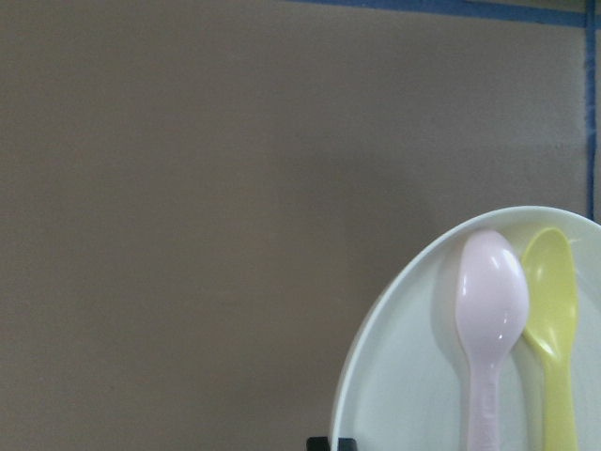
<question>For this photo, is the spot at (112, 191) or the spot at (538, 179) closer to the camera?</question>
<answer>The spot at (112, 191).</answer>
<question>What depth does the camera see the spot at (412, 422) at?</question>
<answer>17.1 centimeters.</answer>
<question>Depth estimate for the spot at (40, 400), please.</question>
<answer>20.3 centimeters.</answer>
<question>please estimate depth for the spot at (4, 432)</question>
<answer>19.8 centimeters.</answer>
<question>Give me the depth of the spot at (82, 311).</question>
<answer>20.6 centimeters.</answer>
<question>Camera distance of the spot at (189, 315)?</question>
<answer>22.4 centimeters.</answer>
